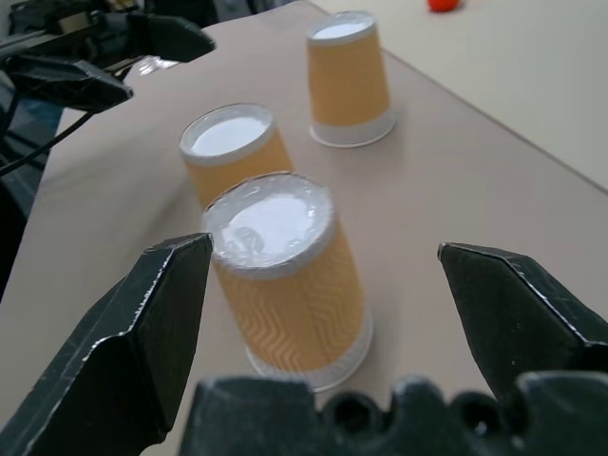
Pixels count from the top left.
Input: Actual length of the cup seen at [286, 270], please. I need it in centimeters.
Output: Approx. 10.7 centimeters
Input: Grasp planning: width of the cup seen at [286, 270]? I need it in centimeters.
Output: Approx. 5.6 centimeters
